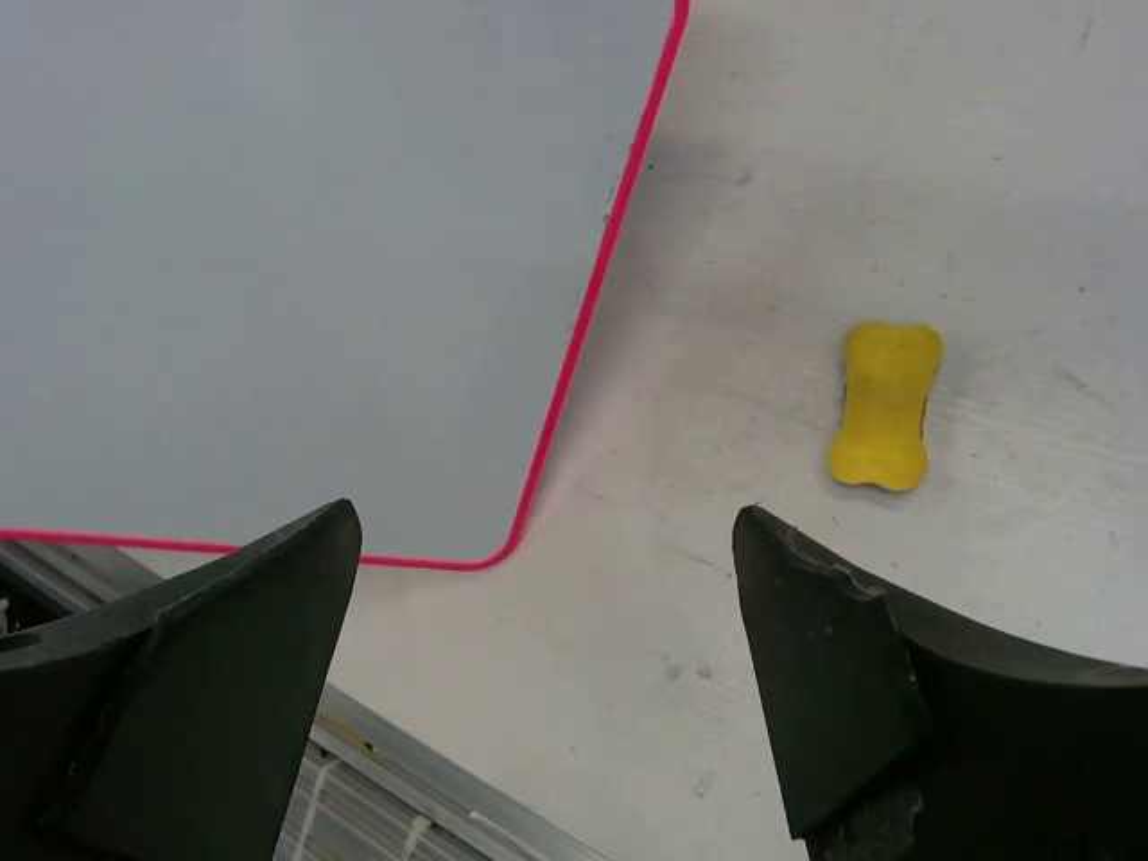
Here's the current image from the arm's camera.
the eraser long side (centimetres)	6.9
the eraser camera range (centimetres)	30.1
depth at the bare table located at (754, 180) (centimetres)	35.2
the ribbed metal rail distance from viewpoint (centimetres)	39.7
